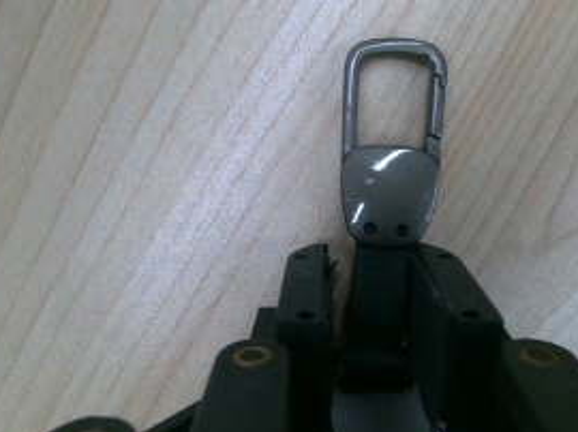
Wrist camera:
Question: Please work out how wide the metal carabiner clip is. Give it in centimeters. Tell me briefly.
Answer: Around 2.1 cm, I'd say.

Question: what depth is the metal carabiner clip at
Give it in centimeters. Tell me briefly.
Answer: Looks like 8.5 cm.

